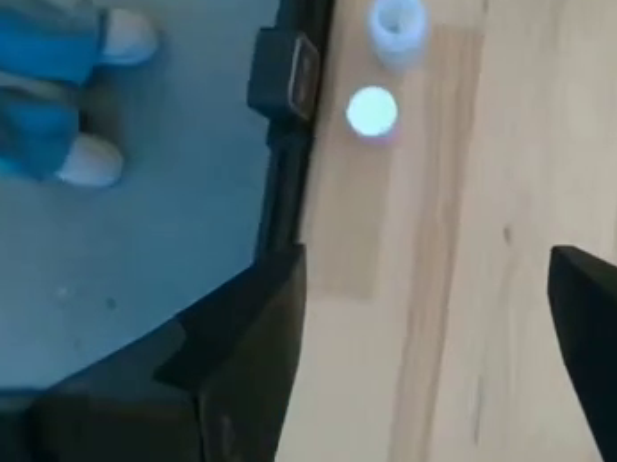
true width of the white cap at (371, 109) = 26 millimeters.
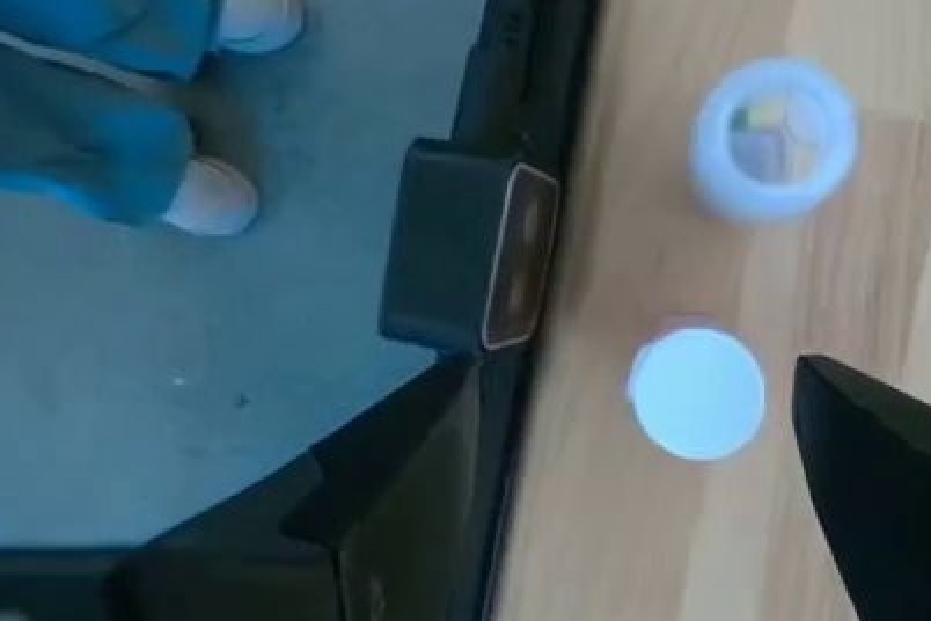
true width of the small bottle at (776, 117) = 31 millimeters.
